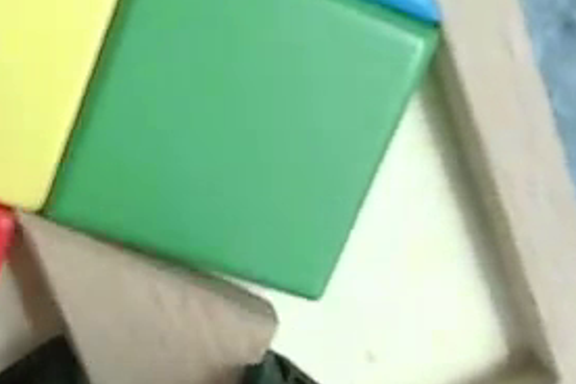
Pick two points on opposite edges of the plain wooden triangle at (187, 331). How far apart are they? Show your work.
Physical size: about 2.4 cm
Opposite edges: (88, 372), (264, 301)
Apparent size = sqrt((264 - 88)^2 + (372 - 301)^2) = 190 px
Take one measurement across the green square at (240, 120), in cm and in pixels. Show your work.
Physical size: about 3.5 cm
Opposite edges: (98, 64), (373, 174)
Apparent size = sqrt((373 - 98)^2 + (174 - 64)^2) = 296 px
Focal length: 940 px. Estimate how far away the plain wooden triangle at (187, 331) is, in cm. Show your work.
Distance from the camera = focal length * physical size / apparent size = 940 * 2.4 / 190 = 11.9 cm
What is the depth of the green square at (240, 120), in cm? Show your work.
Distance from the camera = focal length * physical size / apparent size = 940 * 3.5 / 296 = 11.1 cm
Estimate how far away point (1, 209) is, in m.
0.11
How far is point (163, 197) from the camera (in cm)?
10.9
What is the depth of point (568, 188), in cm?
11.8
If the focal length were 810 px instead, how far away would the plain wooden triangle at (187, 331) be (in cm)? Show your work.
Distance from the camera = focal length * physical size / apparent size = 810 * 2.4 / 190 = 10.2 cm
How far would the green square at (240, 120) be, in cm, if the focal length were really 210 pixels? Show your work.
Distance from the camera = focal length * physical size / apparent size = 210 * 3.5 / 296 = 2.5 cm
